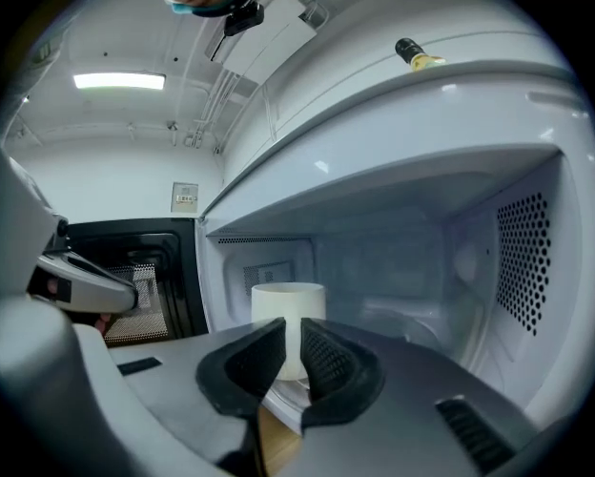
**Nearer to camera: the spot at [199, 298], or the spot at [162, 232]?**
Pretty sure it's the spot at [162, 232].

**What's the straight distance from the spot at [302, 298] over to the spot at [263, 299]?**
Roughly 36 mm.

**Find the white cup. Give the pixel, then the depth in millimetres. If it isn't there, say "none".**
[289, 300], 121 mm

